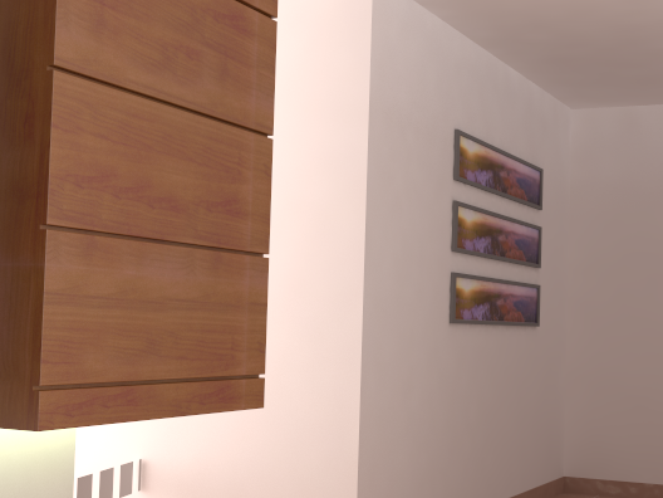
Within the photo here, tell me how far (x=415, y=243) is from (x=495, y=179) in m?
1.11

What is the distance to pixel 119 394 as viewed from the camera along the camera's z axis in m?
2.60

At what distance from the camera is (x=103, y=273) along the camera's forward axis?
256 cm

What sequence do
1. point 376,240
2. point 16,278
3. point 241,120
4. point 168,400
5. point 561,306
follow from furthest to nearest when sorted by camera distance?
point 561,306, point 376,240, point 241,120, point 168,400, point 16,278

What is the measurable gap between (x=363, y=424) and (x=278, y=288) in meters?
0.68

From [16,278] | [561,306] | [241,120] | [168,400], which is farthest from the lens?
[561,306]

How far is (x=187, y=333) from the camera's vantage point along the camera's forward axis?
2.84m

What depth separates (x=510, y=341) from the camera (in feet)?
20.3

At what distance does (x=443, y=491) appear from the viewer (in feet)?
17.4

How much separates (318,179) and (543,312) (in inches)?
99.6

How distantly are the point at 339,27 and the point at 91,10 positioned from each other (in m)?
2.27

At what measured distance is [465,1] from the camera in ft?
16.4

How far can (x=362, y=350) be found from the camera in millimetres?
4538

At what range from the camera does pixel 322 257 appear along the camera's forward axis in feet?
15.3

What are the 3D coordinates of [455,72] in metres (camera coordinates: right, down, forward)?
(0.61, -0.86, 5.45)

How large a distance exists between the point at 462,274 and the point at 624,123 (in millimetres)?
2242

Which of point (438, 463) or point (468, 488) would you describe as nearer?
point (438, 463)

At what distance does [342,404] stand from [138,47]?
7.36 ft

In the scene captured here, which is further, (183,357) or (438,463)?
(438,463)

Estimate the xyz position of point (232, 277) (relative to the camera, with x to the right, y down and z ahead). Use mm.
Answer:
(-264, 77, 3023)

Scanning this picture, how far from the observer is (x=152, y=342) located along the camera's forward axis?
2713 mm

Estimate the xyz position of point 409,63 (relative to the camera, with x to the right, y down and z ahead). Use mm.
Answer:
(351, -824, 4967)

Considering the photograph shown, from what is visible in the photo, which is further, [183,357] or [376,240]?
[376,240]
